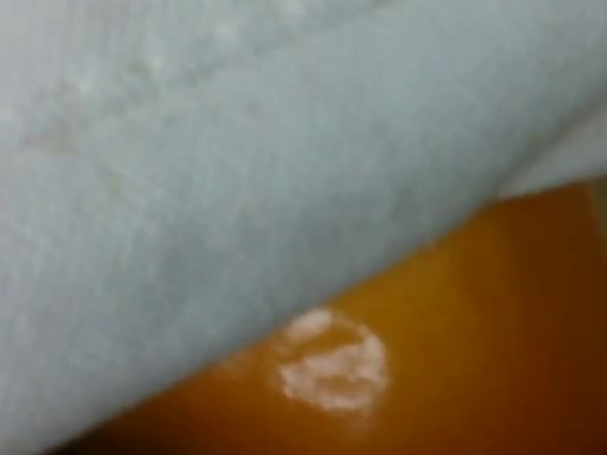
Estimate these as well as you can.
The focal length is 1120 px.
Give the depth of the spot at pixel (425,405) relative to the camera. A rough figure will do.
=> About 90 millimeters
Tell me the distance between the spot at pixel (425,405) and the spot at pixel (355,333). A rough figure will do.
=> About 8 millimeters
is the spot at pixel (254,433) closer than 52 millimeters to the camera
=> Nope
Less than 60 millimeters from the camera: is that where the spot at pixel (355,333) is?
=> Nope
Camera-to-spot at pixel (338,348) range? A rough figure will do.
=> About 90 millimeters
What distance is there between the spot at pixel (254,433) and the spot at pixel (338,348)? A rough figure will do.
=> About 10 millimeters
